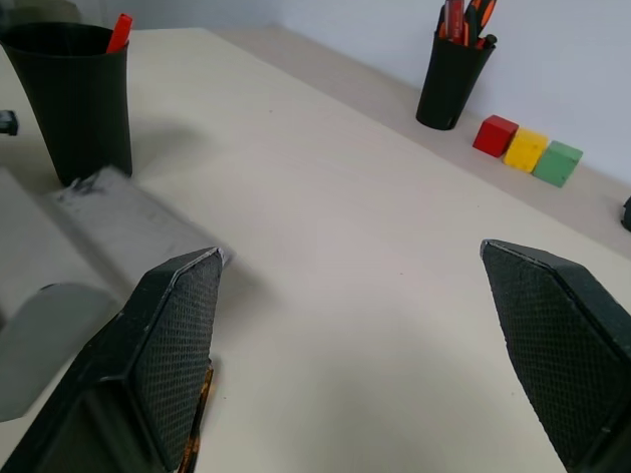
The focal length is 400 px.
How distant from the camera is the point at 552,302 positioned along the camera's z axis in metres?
0.072

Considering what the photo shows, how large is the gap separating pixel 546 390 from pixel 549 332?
11 mm

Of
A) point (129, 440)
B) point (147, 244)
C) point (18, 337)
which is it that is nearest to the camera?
point (129, 440)

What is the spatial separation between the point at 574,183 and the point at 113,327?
22.95 inches

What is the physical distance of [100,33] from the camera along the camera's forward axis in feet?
1.011

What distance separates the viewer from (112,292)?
0.175 m

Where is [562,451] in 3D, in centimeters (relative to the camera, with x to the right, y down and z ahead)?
(4.4, 3.8, 6.9)

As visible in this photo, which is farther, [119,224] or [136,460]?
[119,224]

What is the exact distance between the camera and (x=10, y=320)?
0.160 m

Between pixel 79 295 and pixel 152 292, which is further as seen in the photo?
pixel 79 295

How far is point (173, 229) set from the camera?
9.67 inches

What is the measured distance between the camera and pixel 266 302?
0.269 meters

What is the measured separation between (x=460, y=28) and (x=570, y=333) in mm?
526

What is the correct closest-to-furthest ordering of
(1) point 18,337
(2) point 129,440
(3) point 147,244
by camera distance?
(2) point 129,440 → (1) point 18,337 → (3) point 147,244

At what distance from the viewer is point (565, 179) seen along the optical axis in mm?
490

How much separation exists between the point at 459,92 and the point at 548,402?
541 millimetres

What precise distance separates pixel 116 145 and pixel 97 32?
9.1 centimetres

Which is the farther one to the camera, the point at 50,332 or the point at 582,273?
the point at 50,332

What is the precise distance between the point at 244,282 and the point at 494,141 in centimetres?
41.3

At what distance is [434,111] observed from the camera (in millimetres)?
562

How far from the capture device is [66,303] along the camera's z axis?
0.171m

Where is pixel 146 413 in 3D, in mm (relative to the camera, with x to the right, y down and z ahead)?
(-26, 27, 61)

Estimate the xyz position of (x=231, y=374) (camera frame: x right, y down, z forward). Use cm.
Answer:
(-4.8, 7.9, 22.6)
